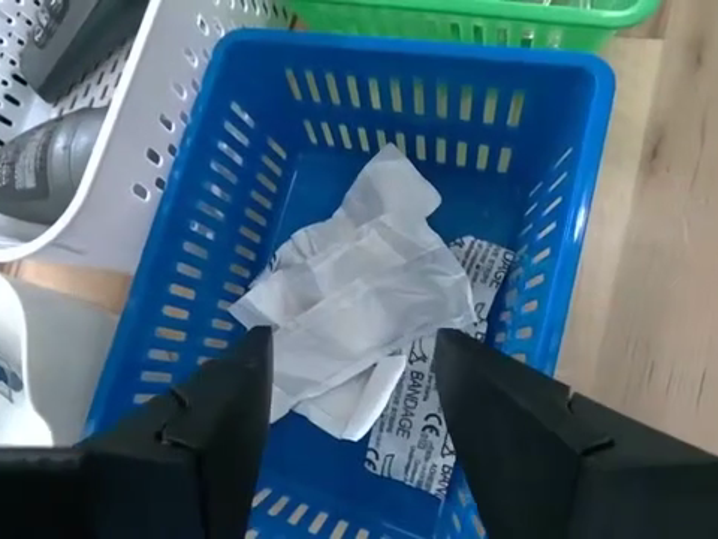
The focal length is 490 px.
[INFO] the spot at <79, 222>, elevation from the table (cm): 8
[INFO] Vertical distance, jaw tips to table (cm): 6
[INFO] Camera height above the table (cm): 17
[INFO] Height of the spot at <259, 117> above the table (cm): 3
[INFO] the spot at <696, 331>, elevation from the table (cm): 0
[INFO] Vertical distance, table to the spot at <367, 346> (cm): 2
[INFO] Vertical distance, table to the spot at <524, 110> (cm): 4
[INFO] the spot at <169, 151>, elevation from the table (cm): 5
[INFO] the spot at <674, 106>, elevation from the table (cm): 0
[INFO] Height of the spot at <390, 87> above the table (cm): 4
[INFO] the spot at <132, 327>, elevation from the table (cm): 5
